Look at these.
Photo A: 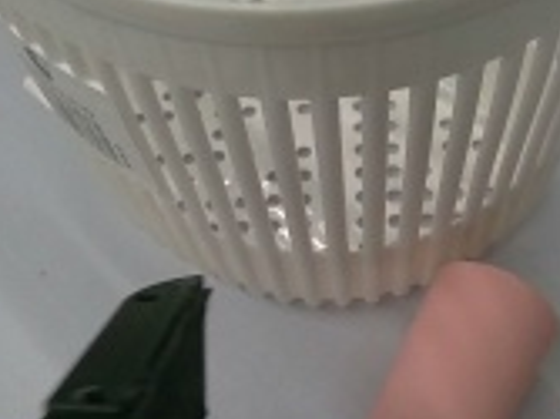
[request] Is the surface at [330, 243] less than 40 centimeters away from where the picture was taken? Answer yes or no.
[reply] Yes
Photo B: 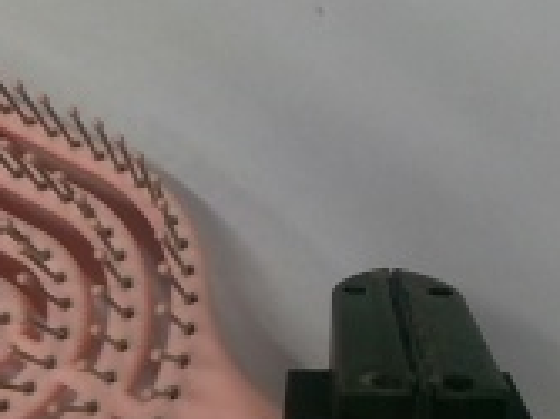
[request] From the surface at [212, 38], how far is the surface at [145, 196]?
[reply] 3.4 centimeters
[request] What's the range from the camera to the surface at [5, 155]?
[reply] 13.5 centimeters
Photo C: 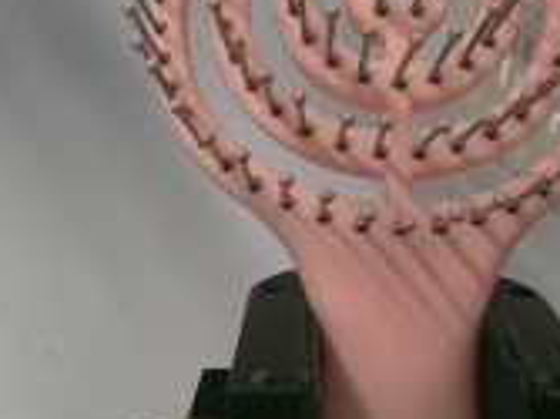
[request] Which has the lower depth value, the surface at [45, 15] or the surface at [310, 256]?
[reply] The surface at [310, 256]
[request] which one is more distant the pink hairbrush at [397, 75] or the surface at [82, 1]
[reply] The surface at [82, 1]
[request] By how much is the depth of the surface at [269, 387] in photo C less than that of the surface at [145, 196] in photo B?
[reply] 6.3 centimeters
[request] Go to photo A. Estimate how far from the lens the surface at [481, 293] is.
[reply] 15.3 centimeters
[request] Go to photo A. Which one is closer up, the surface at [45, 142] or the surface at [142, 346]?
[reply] The surface at [142, 346]
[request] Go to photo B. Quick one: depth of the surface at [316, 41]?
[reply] 14.4 centimeters
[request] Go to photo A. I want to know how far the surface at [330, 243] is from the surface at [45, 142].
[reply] 11.6 centimeters
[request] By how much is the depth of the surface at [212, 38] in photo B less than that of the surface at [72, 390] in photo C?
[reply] 5.6 centimeters
